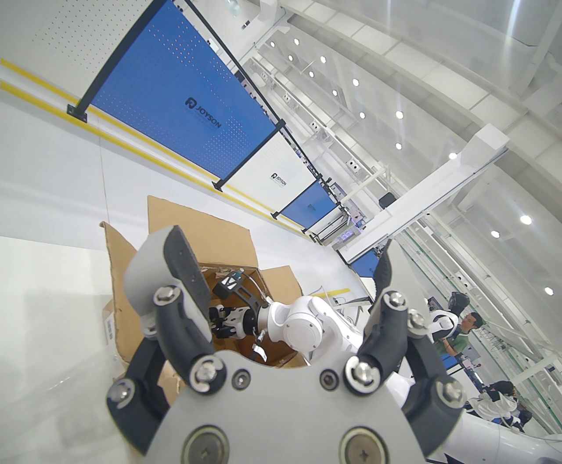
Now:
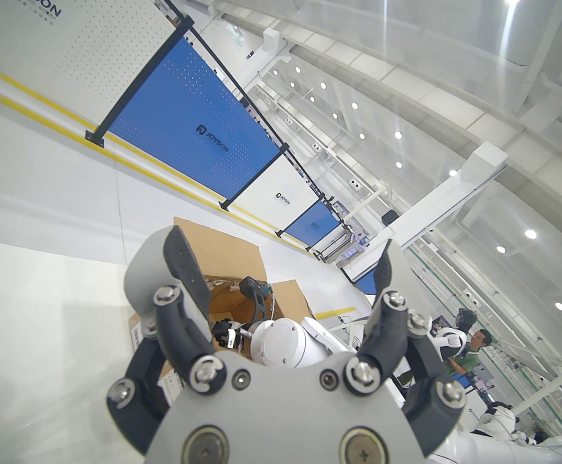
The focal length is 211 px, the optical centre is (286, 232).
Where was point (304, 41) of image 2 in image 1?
[304, 10]
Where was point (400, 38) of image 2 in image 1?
[404, 11]
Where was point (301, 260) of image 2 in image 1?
[296, 242]
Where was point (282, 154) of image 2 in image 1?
[279, 132]
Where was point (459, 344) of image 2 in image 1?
[450, 326]
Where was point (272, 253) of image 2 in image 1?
[267, 236]
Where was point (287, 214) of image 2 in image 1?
[283, 195]
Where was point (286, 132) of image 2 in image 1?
[284, 110]
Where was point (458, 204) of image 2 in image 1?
[456, 188]
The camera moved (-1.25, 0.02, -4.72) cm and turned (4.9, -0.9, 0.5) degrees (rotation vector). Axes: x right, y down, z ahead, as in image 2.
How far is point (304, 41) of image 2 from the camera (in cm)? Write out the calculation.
Match in image 1: (304, 10)
Lens distortion: too large to triangulate
Depth ~ 886.2 cm
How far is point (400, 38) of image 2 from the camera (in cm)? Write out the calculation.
Match in image 1: (404, 11)
Lens distortion: too large to triangulate
Depth ~ 643.2 cm
